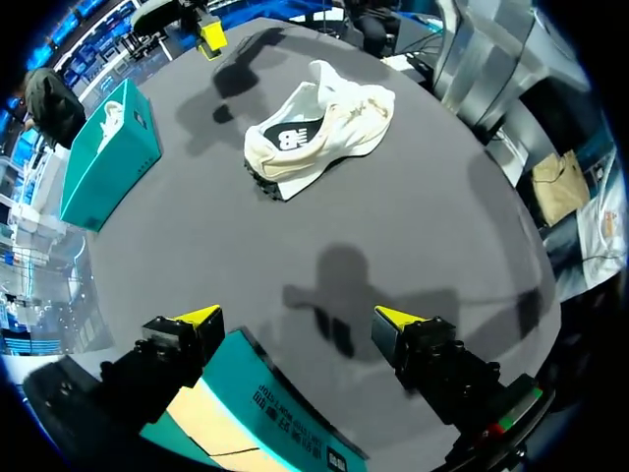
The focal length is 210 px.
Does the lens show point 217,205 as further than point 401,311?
Yes

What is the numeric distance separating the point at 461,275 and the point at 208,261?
414mm

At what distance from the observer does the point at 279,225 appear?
31.0 cm

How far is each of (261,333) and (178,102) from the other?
2.002 ft

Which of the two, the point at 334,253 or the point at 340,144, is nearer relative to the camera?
the point at 340,144

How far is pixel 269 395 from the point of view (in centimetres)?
20.5

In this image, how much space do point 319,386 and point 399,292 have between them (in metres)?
0.187

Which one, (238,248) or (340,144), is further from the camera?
(238,248)

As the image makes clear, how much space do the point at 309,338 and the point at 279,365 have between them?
0.064m

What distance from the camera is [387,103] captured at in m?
0.277

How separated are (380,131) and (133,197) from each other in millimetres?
537

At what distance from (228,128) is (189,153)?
9.8cm

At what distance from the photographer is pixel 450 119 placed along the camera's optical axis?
13.10 inches

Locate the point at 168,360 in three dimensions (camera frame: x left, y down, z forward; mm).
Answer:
(46, 41, 48)

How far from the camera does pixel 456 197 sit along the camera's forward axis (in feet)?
0.973

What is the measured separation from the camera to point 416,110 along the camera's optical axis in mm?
341

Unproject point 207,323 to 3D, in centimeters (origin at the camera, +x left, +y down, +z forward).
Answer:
(4.6, 4.0, 8.2)

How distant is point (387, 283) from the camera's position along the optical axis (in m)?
0.280

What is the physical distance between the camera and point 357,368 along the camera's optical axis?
256mm

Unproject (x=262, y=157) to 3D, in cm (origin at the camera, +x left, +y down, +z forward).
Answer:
(5.4, -9.2, 23.1)

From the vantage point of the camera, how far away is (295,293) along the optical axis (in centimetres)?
28.8
